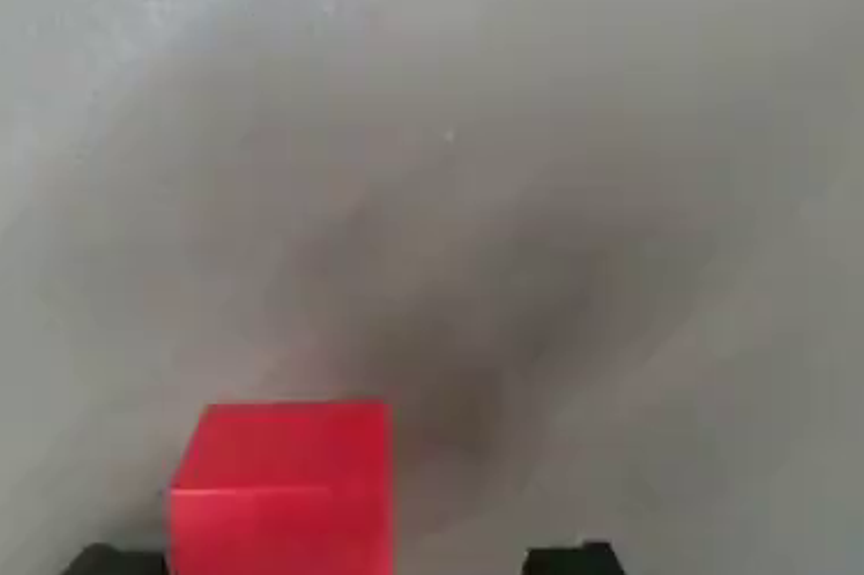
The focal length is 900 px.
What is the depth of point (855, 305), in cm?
17.0
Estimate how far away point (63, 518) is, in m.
0.174
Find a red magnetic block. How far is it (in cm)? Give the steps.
Pixel: (280, 493)
Opposite edges: (171, 540), (388, 537)
Span in the image = √((388 - 171)² + (540 - 537)²) = 217 px
True span ≈ 3.4 cm
Distance from the camera = focal length · true span / span in the image = 900 · 3.4 / 217 = 14.1 cm
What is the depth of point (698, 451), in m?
0.177
